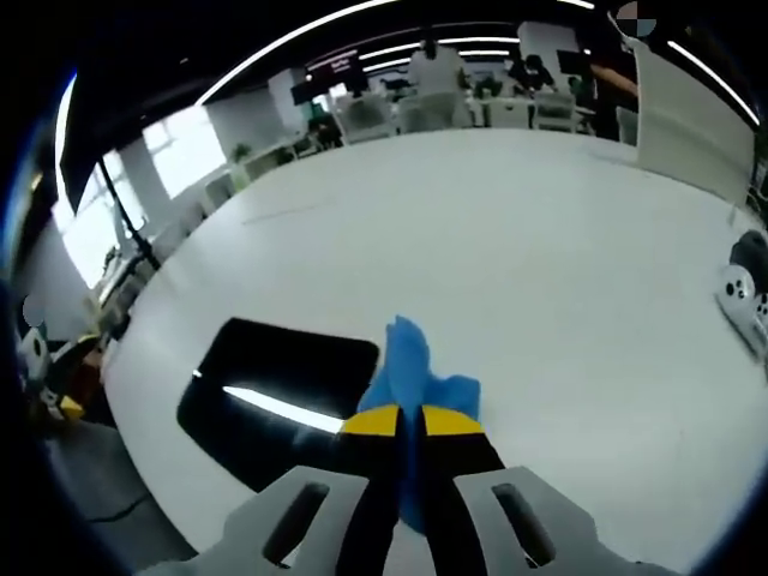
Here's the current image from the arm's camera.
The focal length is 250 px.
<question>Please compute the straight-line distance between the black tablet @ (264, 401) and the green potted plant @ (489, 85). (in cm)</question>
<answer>336 cm</answer>
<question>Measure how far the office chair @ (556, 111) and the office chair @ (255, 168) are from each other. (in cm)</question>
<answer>431 cm</answer>
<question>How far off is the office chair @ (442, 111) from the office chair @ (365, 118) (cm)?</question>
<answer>66 cm</answer>
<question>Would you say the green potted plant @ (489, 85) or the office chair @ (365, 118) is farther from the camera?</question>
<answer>the green potted plant</answer>
